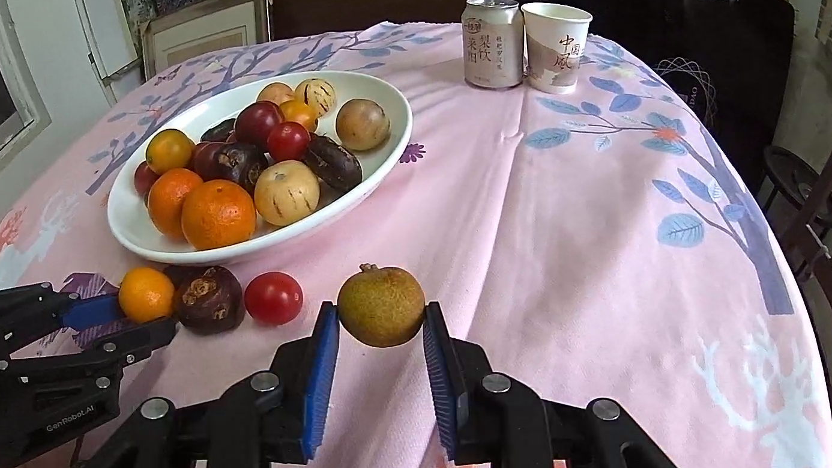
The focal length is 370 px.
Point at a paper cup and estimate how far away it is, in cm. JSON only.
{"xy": [557, 30], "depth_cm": 28.1}
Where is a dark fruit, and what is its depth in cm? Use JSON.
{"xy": [331, 161], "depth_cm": 21.3}
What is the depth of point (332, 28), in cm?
109.3
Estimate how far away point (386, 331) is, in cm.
11.3
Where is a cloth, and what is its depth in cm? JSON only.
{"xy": [584, 234], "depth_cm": 19.2}
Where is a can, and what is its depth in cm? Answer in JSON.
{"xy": [491, 20], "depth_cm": 30.5}
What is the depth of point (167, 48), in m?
1.184
